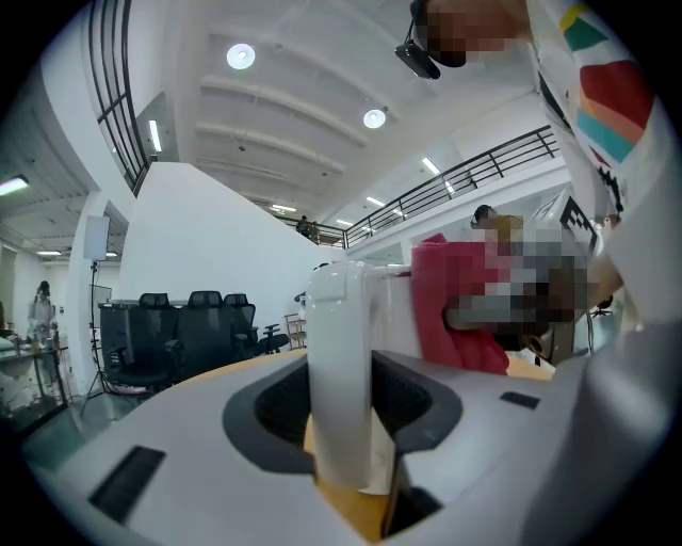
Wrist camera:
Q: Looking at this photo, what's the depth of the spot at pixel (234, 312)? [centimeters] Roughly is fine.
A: 183 cm
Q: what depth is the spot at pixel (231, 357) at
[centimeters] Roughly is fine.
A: 136 cm
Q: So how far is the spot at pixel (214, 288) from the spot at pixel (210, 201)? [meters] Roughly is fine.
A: 1.47 m
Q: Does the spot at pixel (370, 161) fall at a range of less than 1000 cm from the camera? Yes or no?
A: Yes
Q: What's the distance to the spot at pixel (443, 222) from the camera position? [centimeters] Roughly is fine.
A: 309 cm
